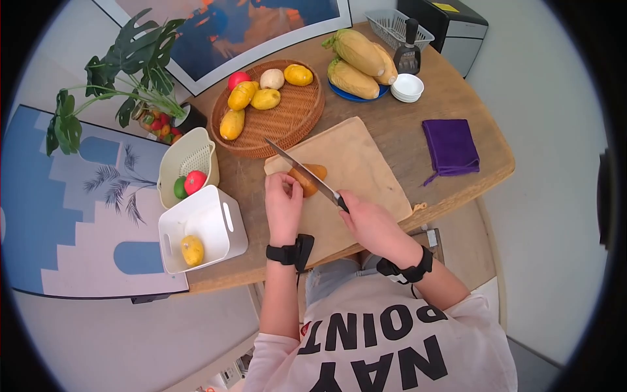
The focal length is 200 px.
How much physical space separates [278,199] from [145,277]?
0.471m

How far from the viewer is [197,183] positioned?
0.484 metres

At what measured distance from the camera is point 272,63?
54.9 cm

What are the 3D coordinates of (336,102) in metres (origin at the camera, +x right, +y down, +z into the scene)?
(0.082, -0.266, 0.507)

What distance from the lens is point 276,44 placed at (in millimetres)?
585

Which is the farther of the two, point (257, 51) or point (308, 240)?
point (257, 51)

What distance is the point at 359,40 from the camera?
0.346m

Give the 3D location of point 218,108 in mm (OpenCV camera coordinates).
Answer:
(-290, -296, 568)

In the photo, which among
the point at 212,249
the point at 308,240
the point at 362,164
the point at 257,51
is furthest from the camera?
the point at 257,51

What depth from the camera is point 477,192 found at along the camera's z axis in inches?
14.71

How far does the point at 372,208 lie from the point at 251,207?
1.016 ft

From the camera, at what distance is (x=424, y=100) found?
45.2 centimetres

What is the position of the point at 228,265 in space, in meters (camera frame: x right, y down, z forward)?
(-0.203, 0.171, 0.472)

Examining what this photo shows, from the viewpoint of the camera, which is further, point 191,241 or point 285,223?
point 191,241

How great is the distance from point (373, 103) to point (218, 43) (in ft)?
1.878

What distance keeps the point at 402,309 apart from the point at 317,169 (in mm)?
318

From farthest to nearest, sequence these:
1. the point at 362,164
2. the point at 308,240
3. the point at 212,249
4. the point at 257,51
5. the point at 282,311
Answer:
the point at 257,51 → the point at 212,249 → the point at 362,164 → the point at 308,240 → the point at 282,311

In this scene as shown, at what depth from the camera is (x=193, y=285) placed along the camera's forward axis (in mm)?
490

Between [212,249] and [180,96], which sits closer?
[212,249]

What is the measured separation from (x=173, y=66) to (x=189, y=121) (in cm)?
26.2

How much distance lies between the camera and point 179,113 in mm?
505

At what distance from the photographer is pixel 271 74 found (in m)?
0.488

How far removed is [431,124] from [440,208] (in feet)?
0.713
